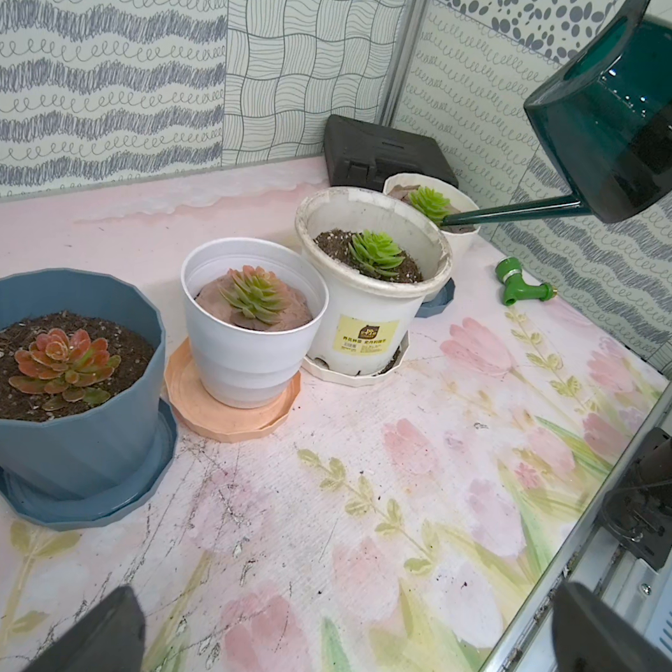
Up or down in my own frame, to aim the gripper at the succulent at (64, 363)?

Down

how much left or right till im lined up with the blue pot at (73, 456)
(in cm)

Left 18.0 cm

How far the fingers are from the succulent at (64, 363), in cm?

28.7 cm

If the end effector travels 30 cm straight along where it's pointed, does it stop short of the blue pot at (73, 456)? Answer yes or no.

No

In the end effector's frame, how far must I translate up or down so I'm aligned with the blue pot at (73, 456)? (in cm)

Down 8.9 cm

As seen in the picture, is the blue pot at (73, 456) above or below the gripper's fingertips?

Above

